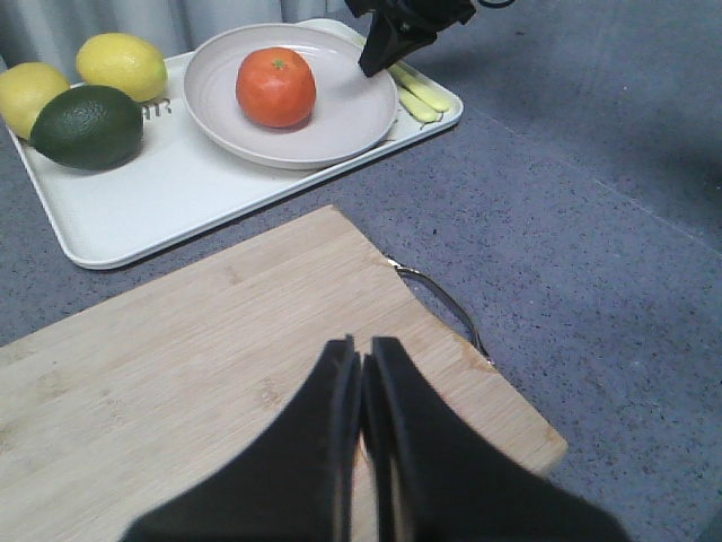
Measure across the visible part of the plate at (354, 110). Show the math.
Real size ~ 20.6 cm
Edge pixels: (183, 80), (395, 113)
Size in pixels = sqrt((395 - 183)**2 + (113 - 80)**2) = 215 px
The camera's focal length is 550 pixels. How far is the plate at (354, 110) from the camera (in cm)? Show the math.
Distance = focal length * real size / size in pixels = 550 * 20.6 / 215 = 52.7 cm
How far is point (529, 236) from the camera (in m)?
0.43
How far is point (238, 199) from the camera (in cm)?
45.8
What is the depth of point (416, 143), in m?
0.52
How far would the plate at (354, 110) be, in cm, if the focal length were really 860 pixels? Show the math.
Distance = focal length * real size / size in pixels = 860 * 20.6 / 215 = 82.4 cm
